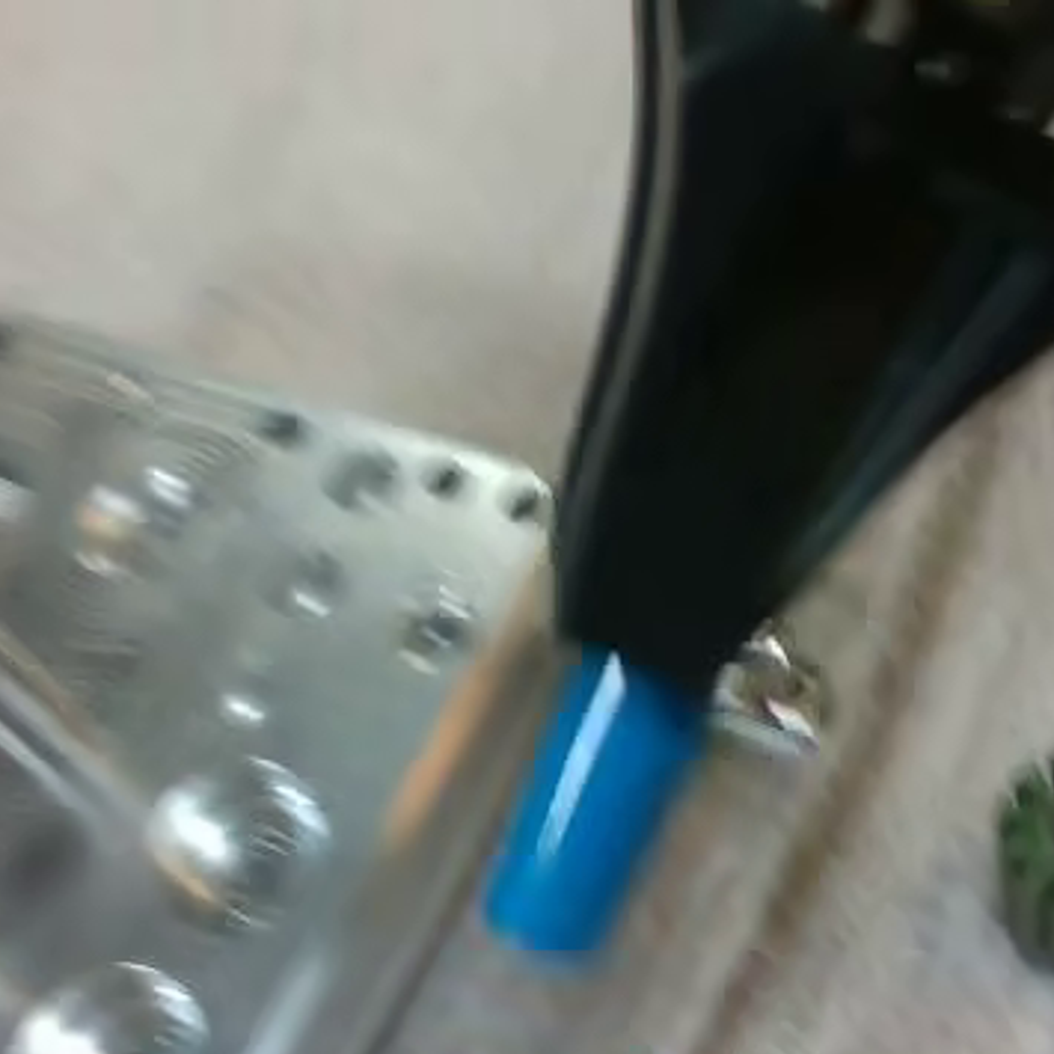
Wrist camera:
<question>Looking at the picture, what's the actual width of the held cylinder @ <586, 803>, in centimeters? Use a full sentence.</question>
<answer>The physical width of the held cylinder @ <586, 803> comes out to 1.5 centimetres.</answer>
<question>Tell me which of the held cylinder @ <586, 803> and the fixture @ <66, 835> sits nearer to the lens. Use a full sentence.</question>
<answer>For the held cylinder @ <586, 803> versus the fixture @ <66, 835>, closer to the camera is the held cylinder.</answer>
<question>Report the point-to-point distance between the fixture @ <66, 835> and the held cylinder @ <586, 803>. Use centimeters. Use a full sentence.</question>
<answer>The Euclidean distance from the fixture @ <66, 835> to the held cylinder @ <586, 803> measures 22.6 centimetres.</answer>
